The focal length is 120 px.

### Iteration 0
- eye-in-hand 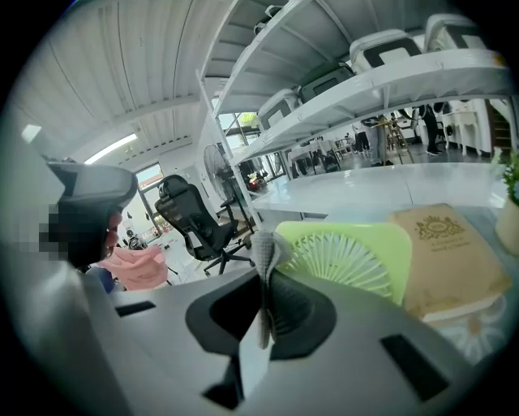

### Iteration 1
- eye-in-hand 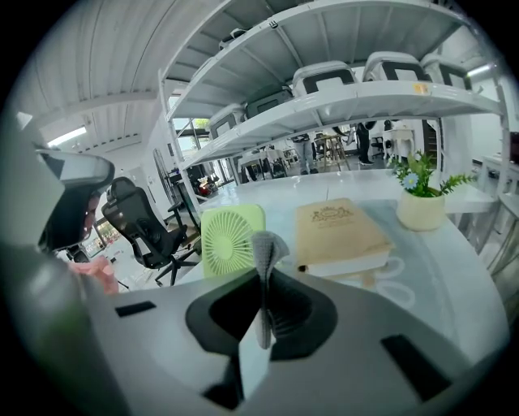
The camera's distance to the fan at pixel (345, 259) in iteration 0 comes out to eighty-five millimetres.
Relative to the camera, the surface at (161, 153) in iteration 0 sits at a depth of two thousand nine hundred thirteen millimetres.
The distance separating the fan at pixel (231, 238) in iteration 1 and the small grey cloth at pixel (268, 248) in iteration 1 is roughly ninety-eight millimetres.
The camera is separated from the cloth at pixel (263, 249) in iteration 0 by ninety-six millimetres.
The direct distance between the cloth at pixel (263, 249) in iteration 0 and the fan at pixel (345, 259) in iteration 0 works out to sixty-eight millimetres.
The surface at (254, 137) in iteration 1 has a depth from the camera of seven hundred sixty-nine millimetres.
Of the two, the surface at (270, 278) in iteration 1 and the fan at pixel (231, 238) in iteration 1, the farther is the fan at pixel (231, 238) in iteration 1.
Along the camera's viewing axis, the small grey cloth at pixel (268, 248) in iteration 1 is ninety-five millimetres out.
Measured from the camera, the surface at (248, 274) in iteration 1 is eighty-five millimetres away.
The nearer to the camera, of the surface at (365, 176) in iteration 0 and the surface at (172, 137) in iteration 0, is the surface at (365, 176) in iteration 0.
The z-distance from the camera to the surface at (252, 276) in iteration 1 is eighty-four millimetres.
